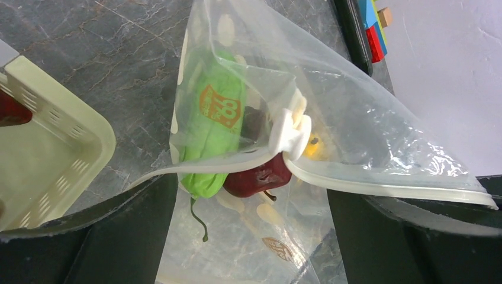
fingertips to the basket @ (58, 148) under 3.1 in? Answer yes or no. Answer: no
